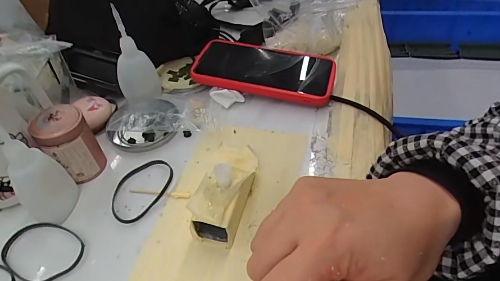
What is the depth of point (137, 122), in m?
0.362
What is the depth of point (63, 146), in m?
0.296
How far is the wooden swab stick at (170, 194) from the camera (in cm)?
31.2
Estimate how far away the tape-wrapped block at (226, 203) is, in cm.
28.6
